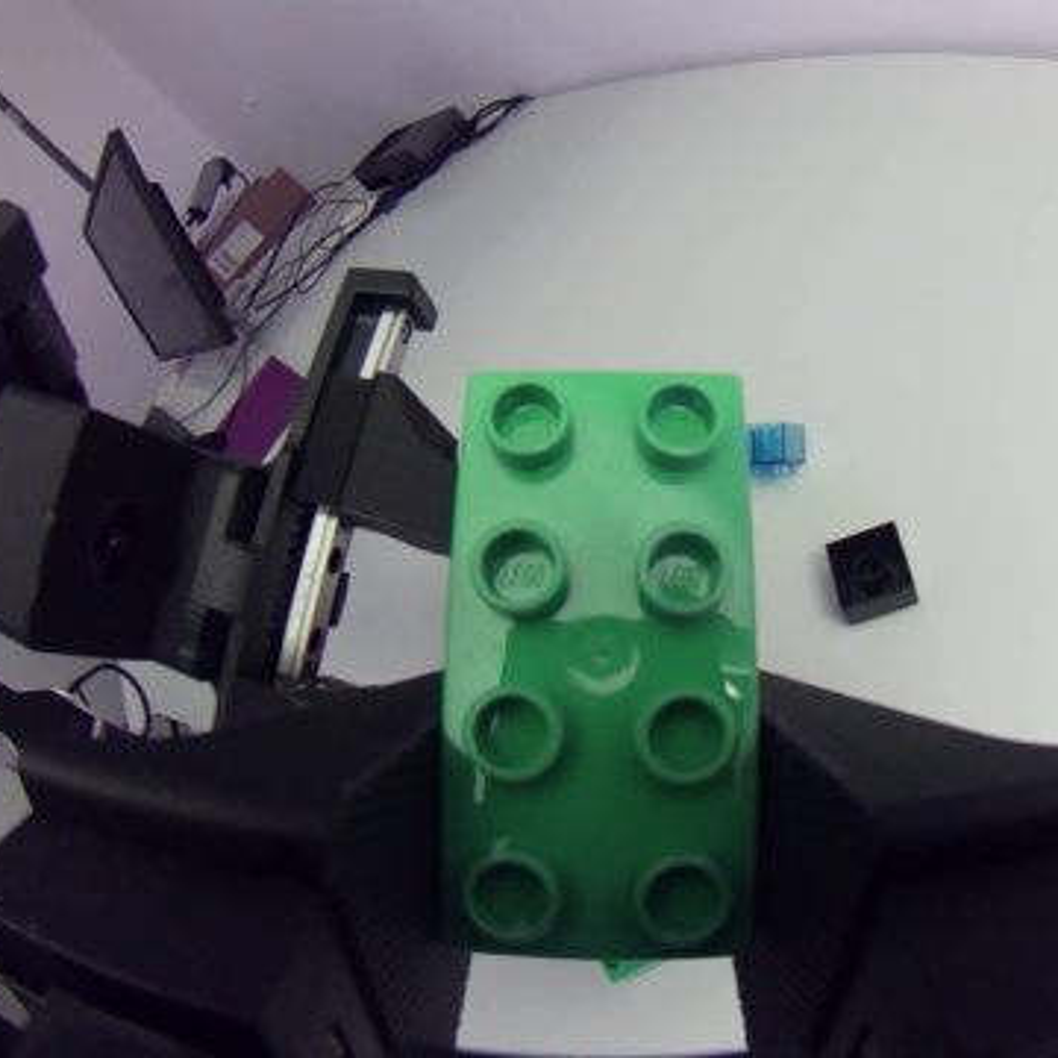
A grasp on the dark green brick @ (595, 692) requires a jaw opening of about 3.8 centimetres.
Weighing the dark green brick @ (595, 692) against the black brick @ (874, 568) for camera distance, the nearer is the dark green brick.
